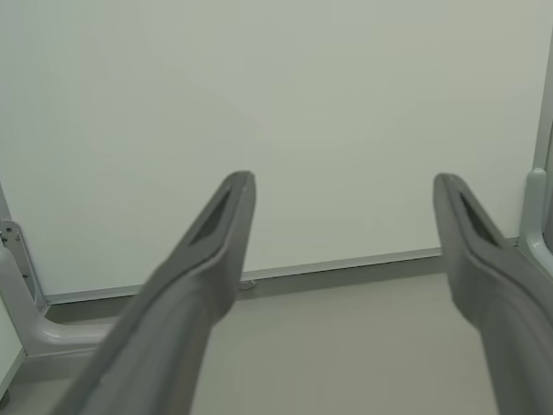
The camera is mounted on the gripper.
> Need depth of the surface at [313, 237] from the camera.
about 855 mm
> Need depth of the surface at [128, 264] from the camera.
about 850 mm
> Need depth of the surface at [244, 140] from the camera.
about 757 mm
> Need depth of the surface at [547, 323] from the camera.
about 69 mm
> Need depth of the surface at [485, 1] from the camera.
about 674 mm
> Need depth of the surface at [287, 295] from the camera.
about 929 mm
